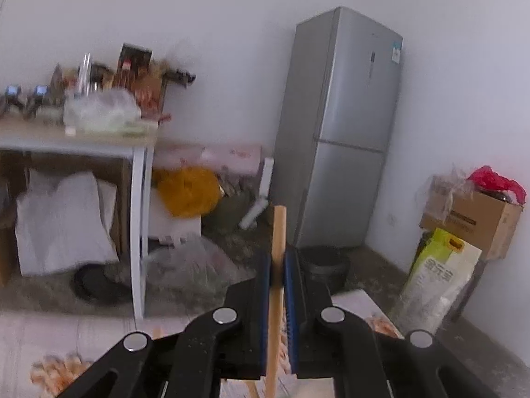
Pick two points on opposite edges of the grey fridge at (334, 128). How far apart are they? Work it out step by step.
True size ≈ 80.6 cm
Endpoints: (280, 119), (389, 139)
Size in pixels = sqrt((389 - 280)^2 + (139 - 119)^2) = 111 px
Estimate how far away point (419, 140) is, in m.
1.702
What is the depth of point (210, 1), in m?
1.716
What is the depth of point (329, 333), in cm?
7.0
